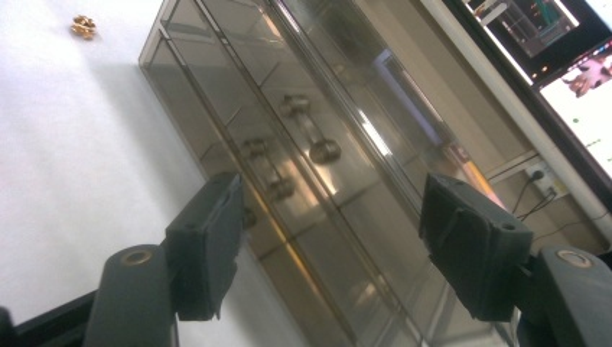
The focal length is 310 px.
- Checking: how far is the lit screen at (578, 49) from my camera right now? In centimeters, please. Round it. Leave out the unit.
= 125
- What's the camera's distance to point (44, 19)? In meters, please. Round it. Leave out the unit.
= 0.18
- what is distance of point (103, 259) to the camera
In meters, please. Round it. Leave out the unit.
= 0.14
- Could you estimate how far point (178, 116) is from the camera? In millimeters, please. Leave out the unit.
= 198
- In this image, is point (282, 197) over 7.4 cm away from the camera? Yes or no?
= yes
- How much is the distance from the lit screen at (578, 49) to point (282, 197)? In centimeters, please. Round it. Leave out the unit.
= 163
